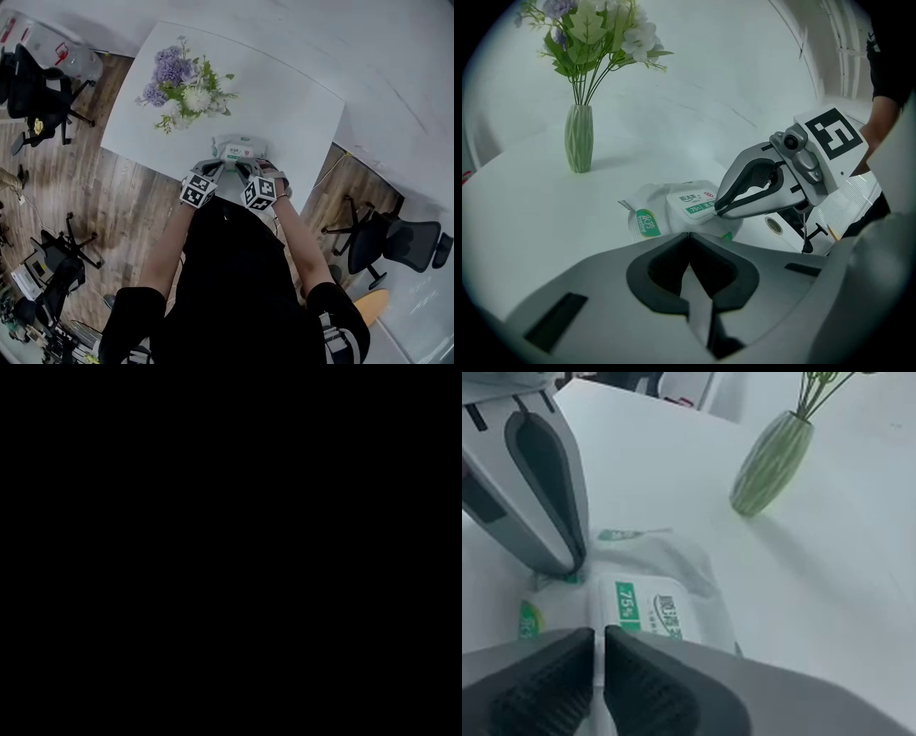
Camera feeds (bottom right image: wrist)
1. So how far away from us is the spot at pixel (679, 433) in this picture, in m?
0.439
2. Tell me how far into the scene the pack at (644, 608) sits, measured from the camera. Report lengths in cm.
14.5
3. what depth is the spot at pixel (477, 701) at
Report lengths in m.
0.042
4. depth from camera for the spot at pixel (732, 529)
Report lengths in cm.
31.2
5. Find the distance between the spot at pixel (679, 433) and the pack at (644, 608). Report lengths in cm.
38.5
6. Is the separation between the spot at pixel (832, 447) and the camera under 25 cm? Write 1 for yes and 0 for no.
0
